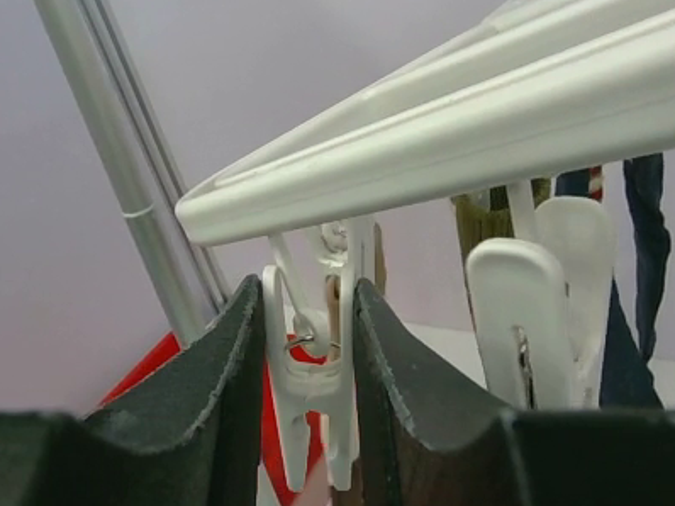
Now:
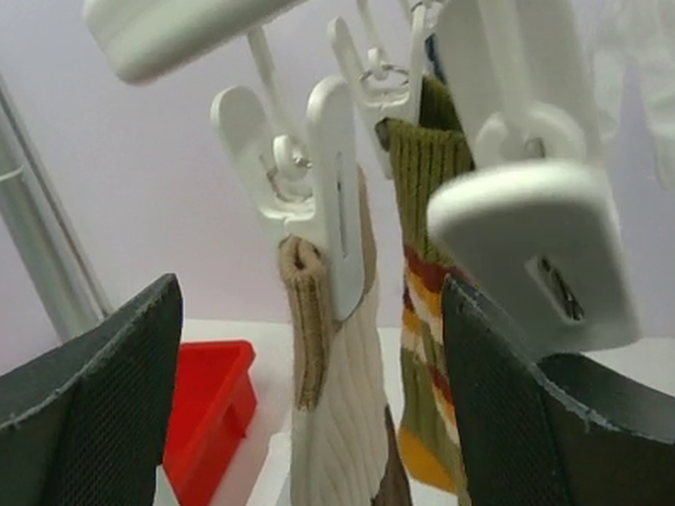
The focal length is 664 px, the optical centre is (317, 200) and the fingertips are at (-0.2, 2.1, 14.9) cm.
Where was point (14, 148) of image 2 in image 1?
[147, 186]
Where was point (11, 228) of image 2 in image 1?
[141, 252]
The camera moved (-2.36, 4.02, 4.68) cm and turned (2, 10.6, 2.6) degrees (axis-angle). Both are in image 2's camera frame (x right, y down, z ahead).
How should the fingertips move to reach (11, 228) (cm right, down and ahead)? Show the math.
Match in image 1: (141, 252)
Lens distortion: small
With the camera's turn undone = (141, 252) rotated by (-2, -10.6, -2.6) degrees = (4, 291)
Parallax in y = 291 - 228 = 63 px
Pixels from centre = 291 - 200 = 91 px
Depth = (focal length * move down - pixels from centre * move ahead) / parallax = (664 * 4.02 - 91 * 4.68) / 63 = (2669.28 - 425.88) / 63 = 2243.4 / 63 = 35.6 cm
Right of the camera ≈ -16.6 cm
Down from the camera ≈ 1.5 cm
From the fingertips = (right, down, depth) - fingertips = (-16.6, 1.5, 35.6) - (-0.2, 2.1, 14.9) = (-16.4, -0.6, 20.7) cm
Would the fingertips close on that exact spot? no
